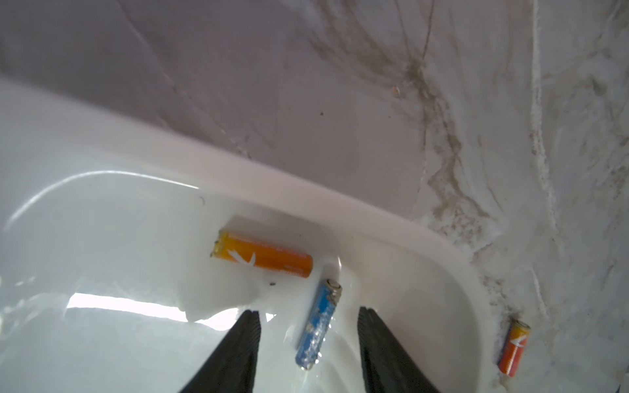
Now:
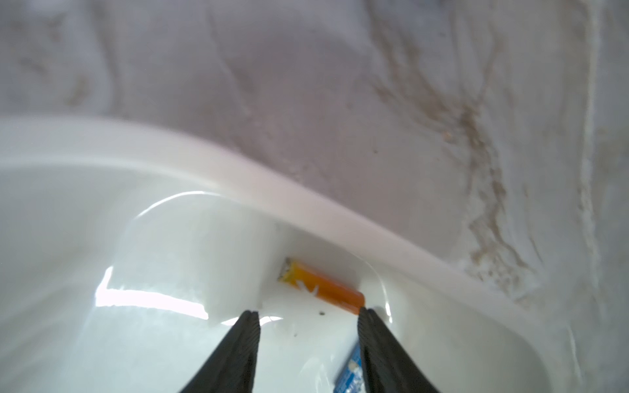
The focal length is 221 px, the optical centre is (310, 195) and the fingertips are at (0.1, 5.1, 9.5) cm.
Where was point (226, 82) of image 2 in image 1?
[139, 47]
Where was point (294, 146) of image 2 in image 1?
[230, 115]
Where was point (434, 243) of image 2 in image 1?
[395, 202]
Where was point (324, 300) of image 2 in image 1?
[265, 268]
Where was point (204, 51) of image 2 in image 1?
[108, 13]
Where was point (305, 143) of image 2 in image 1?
[243, 111]
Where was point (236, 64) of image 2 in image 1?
[147, 26]
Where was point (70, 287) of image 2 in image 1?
out of view
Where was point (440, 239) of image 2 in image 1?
[398, 197]
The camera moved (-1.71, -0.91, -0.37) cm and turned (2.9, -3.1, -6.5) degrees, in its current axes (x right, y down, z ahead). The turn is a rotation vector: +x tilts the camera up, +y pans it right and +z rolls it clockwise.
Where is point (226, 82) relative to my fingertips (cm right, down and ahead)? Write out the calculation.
Match in image 1: (139, 47)
Lens distortion: small
With the camera's turn undone = (139, 47) rotated by (-2.9, 3.1, 6.5) degrees = (178, 51)
Shift in x = 178 − 226 = -48 px
Pixels from centre = 178 − 310 = -132 px
Depth = (focal length × move right − pixels from centre × move ahead) ÷ shift = (221 × (-1.71) − (-132) × (-0.37)) ÷ (-48) = (-377.91 − 48.84) ÷ (-48) = -426.75 ÷ (-48) = 8.9 cm
Right of the camera ≈ -3.4 cm
Down from the camera ≈ -4.2 cm
Offset = (right, down, depth) − fingertips = (-3.4, -4.2, 8.9) − (0.1, 5.1, 9.5) = (-3.5, -9.3, -0.6) cm
Is that point where the fingertips would close? no
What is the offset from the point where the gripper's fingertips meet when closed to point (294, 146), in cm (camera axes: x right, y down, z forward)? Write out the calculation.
Match in image 1: (230, 115)
Lens distortion: small
With the camera's turn undone = (230, 115) rotated by (-2.9, 3.1, 6.5) degrees = (253, 121)
Shift in x = 253 − 294 = -41 px
Pixels from centre = 253 − 310 = -57 px
Depth = (focal length × move right − pixels from centre × move ahead) ÷ shift = (221 × (-1.71) − (-57) × (-0.37)) ÷ (-41) = (-377.91 − 21.09) ÷ (-41) = -399 ÷ (-41) = 9.7 cm
Right of the camera ≈ -0.7 cm
Down from the camera ≈ -2.0 cm
Offset = (right, down, depth) − fingertips = (-0.7, -2.0, 9.7) − (0.1, 5.1, 9.5) = (-0.8, -7.1, 0.2) cm
Is that point where the fingertips would close? no
